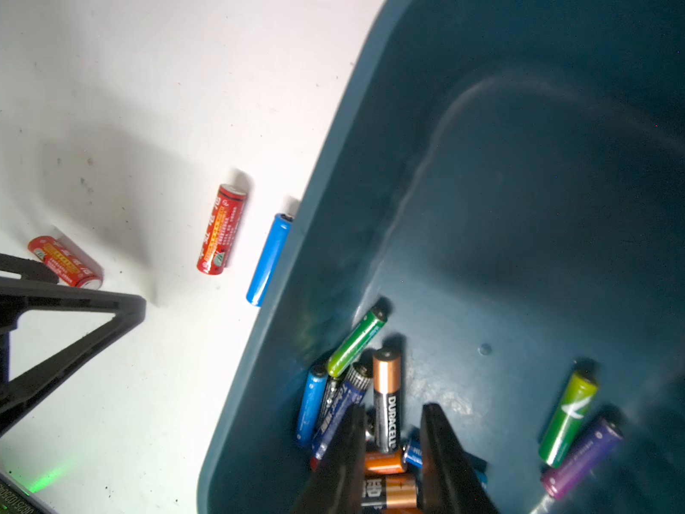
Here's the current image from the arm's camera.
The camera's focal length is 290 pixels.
Q: Say whether the purple battery at [589, 450] is left of the gripper. Write 1 for yes and 0 for no.
A: 0
Q: Where do I need to move, side to side and up and down, to be pointing at the dark teal storage box at [552, 189]? A rough figure will do. Tell me briefly.
A: Shift it 70 millimetres right and 56 millimetres up.
Q: Determine the displacement, expressed in the gripper frame, that brings the fingertips to the orange-red battery at [230, 200]. A rough figure will do. Tell me briefly.
A: About 85 millimetres left, 44 millimetres up and 88 millimetres forward.
Q: Please check if the fingers are aligned to the black-and-copper battery at [387, 356] within 47 millimetres. Write 1 for yes and 0 for no.
A: 1
Q: Along the approach direction, how far must the gripper still advance to reach the purple battery at [589, 450]? A rough figure will do. Tell me briefly.
A: Still 19 millimetres.
